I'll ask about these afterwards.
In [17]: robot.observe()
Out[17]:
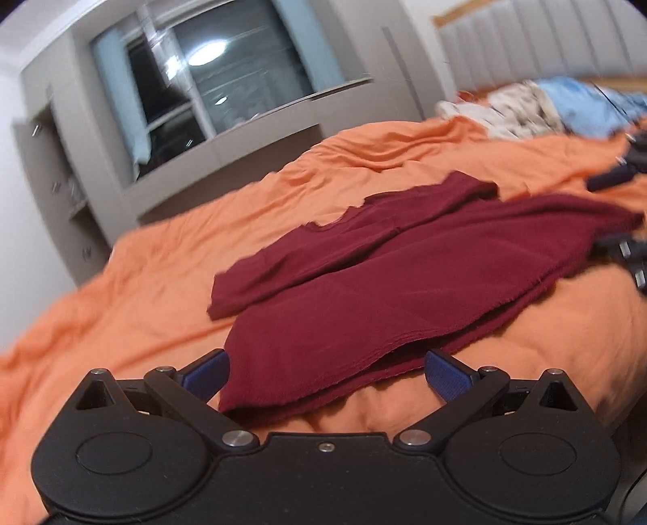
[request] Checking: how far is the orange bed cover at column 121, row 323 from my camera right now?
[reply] Roughly 22.7 inches.
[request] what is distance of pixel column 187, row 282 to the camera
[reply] Roughly 25.9 inches.
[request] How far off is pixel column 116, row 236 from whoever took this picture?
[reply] Roughly 64.5 inches.
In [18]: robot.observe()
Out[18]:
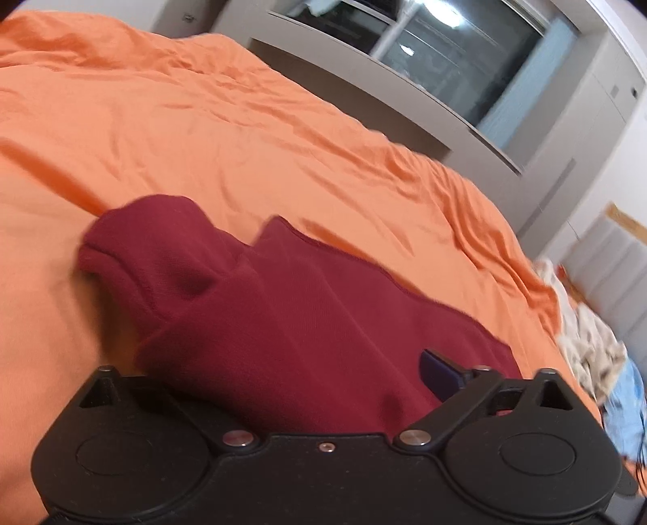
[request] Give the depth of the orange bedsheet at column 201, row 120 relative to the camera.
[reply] Roughly 17.6 inches.
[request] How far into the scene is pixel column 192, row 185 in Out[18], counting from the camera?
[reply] Roughly 11.9 inches.
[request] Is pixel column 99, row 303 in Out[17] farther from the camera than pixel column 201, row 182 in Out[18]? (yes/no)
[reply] Yes.
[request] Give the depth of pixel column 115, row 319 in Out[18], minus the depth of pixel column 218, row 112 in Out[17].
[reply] -84.4 inches.
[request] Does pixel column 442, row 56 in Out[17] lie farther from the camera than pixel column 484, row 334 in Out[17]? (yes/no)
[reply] Yes.
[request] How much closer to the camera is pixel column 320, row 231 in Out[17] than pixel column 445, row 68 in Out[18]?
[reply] 52.6 inches.
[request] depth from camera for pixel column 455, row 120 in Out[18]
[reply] Roughly 56.3 inches.
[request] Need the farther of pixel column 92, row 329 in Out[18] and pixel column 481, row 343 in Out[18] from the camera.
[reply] Pixel column 481, row 343 in Out[18].
